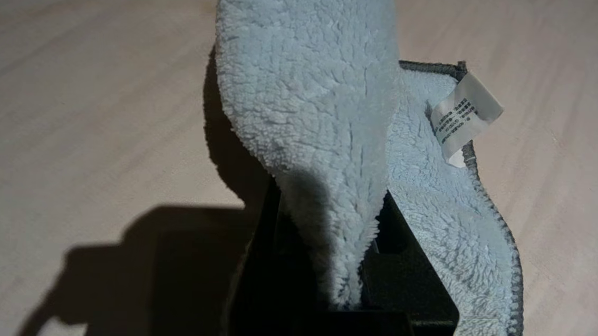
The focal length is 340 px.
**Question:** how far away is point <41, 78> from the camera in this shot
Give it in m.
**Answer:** 0.130 m.

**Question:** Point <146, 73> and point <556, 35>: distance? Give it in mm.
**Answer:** 217 mm.

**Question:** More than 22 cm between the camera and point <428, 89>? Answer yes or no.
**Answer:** No.

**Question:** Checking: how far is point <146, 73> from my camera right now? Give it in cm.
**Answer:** 13.8 cm.

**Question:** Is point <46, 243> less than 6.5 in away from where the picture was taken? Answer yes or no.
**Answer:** Yes.

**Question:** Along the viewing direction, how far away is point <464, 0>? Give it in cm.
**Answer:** 18.5 cm.

